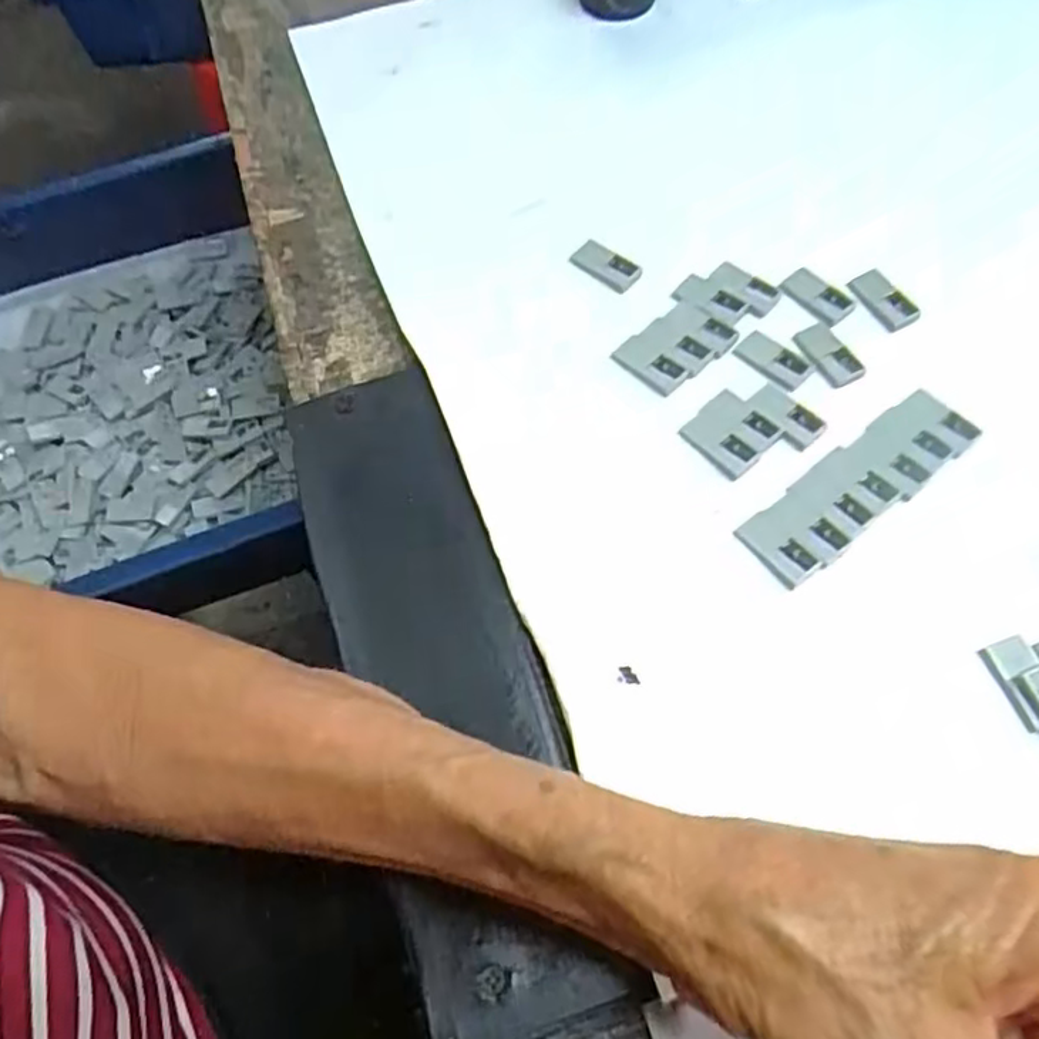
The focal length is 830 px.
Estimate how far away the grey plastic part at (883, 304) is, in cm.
32.0
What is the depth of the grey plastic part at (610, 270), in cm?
33.7
